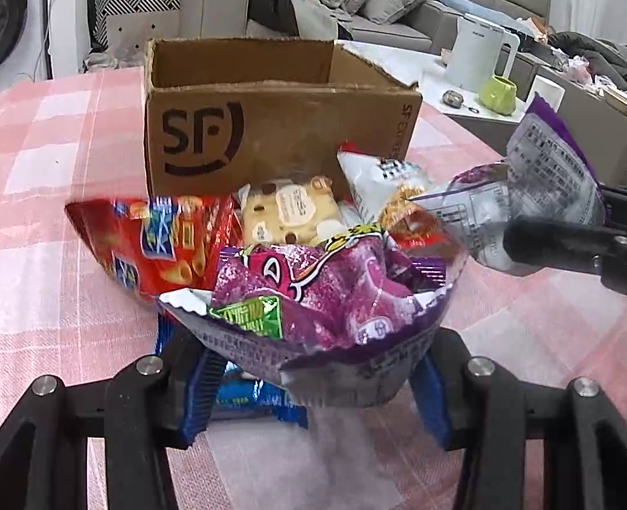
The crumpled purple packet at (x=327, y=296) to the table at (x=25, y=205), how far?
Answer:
About 37cm, straight-line.
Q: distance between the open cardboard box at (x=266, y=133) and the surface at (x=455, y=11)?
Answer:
Estimated: 259cm.
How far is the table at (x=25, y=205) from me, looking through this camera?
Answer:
Its depth is about 30cm.
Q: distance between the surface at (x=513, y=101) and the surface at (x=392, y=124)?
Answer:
My estimate is 104cm.
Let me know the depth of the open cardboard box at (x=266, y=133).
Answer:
The camera is 29cm from the open cardboard box at (x=266, y=133).
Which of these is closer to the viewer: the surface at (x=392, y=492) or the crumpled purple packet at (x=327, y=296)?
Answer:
The crumpled purple packet at (x=327, y=296) is closer.
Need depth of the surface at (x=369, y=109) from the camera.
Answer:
Approximately 31cm.
